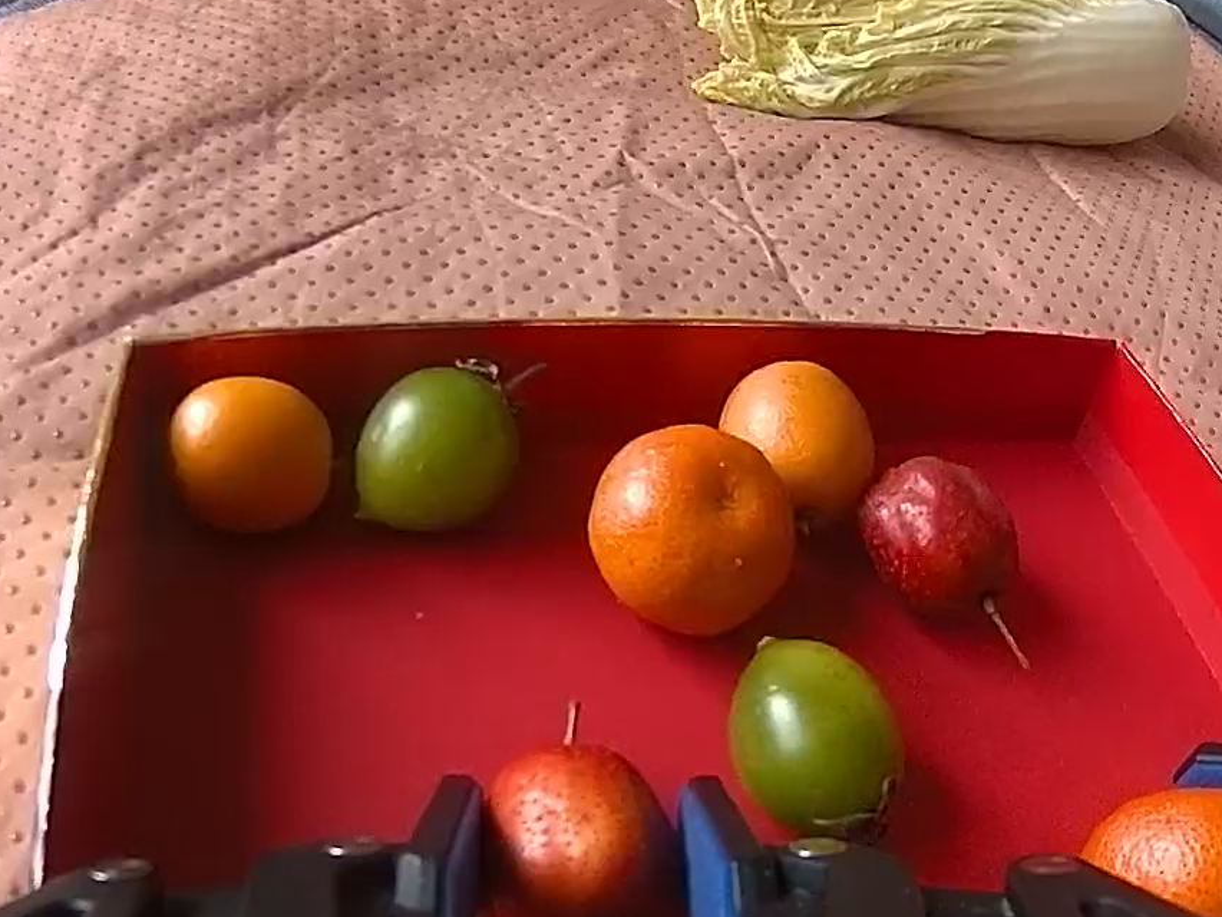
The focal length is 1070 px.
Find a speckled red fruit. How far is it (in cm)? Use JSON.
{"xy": [575, 840], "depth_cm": 13.9}
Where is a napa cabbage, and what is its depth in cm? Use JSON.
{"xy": [945, 36], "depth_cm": 33.8}
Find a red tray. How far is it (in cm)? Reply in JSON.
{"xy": [1221, 517], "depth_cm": 21.5}
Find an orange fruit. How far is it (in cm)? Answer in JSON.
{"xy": [253, 452], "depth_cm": 19.2}
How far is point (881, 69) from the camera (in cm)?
34.8
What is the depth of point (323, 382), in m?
0.211
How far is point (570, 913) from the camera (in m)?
0.138
